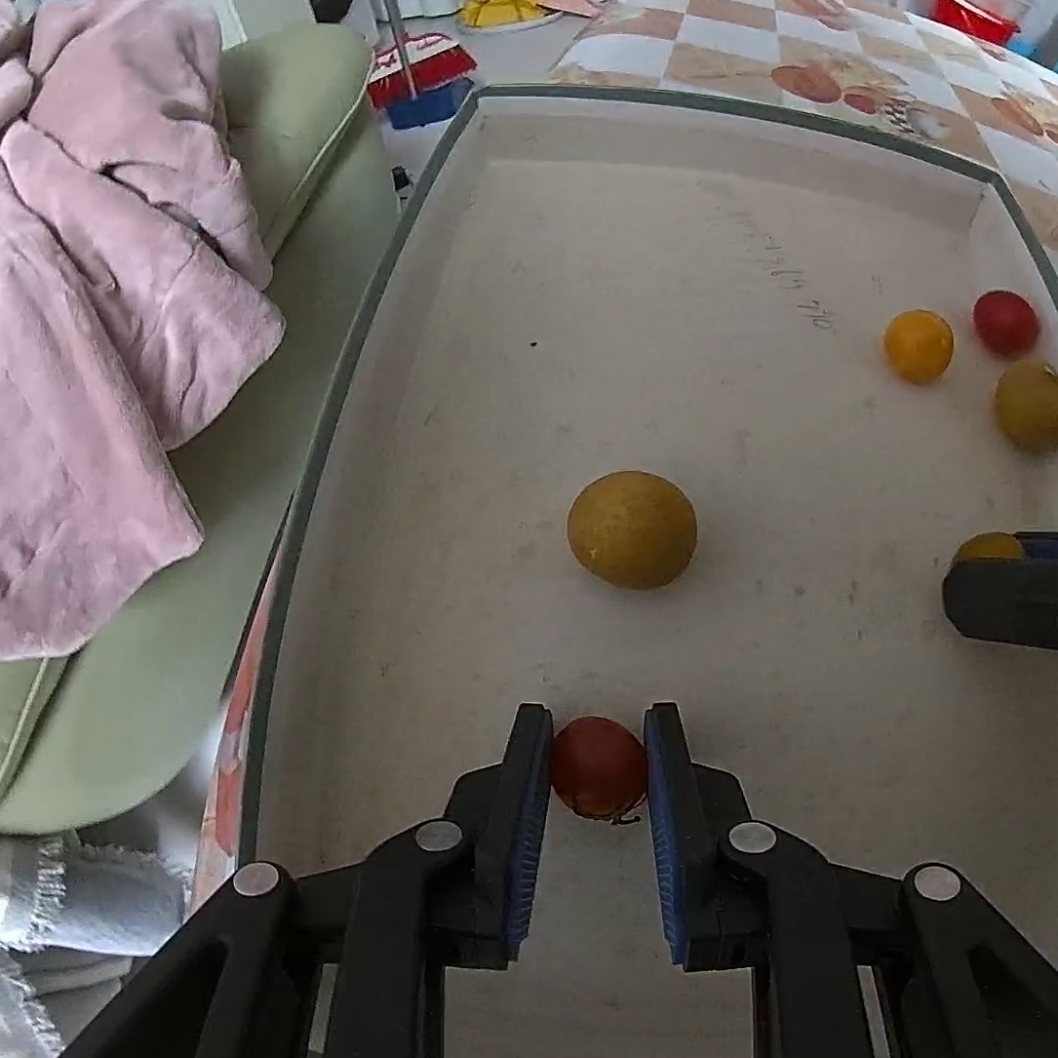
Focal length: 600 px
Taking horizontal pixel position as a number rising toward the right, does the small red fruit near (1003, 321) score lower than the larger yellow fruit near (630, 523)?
no
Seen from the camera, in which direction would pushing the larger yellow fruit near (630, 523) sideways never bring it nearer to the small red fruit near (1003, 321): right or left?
left
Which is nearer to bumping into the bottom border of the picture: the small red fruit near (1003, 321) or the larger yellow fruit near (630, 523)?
the larger yellow fruit
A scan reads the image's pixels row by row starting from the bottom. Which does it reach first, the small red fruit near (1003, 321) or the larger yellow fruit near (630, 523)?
the larger yellow fruit
